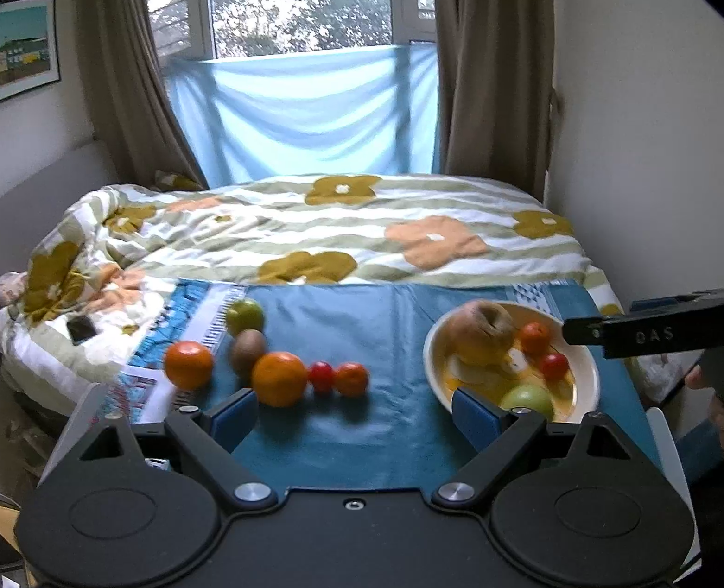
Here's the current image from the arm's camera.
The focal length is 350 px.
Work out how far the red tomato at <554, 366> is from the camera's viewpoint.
~33.9 cm
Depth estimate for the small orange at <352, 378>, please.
~34.1 cm
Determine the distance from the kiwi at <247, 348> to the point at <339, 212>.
~84.4 cm
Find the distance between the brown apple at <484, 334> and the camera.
~33.3 cm
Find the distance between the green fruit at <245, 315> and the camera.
~40.2 cm
